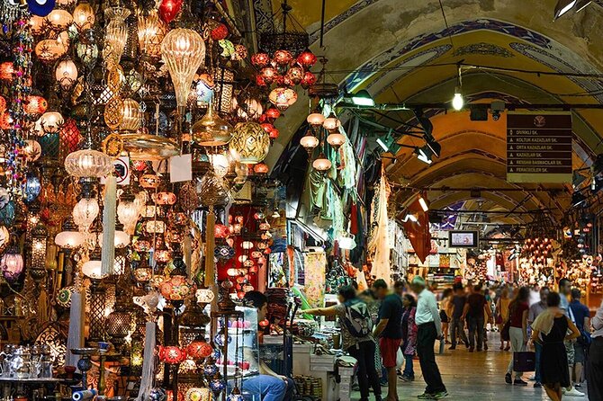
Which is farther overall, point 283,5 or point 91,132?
point 283,5

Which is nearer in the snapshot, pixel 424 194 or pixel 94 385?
pixel 94 385

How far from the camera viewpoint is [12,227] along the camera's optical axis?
6.84 meters

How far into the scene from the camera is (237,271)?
10258mm

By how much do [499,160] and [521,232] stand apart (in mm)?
13975

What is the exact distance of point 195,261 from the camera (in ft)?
25.1

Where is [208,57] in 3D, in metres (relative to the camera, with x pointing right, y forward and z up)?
(-0.66, 7.07, 1.02)

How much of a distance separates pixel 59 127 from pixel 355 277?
1036cm

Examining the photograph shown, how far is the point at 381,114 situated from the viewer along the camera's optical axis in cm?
1783

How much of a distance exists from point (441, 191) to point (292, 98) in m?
22.3

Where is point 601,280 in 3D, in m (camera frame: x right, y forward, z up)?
(6.39, 21.12, -1.72)

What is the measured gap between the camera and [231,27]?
26.2 ft

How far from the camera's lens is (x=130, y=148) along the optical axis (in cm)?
561

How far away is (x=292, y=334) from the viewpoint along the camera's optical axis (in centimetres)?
945

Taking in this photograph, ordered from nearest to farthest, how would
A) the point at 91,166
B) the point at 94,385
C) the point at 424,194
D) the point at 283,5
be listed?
the point at 91,166, the point at 94,385, the point at 283,5, the point at 424,194

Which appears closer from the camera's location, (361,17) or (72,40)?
(72,40)

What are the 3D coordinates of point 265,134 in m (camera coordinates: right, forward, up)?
(-0.27, 7.53, 0.50)

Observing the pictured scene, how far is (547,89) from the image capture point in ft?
56.6

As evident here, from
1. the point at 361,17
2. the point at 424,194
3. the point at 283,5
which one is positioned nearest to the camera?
the point at 283,5

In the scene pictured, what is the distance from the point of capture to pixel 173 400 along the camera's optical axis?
586 centimetres

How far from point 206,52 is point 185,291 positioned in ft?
6.43

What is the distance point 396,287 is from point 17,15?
9.72ft

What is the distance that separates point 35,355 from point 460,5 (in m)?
9.97
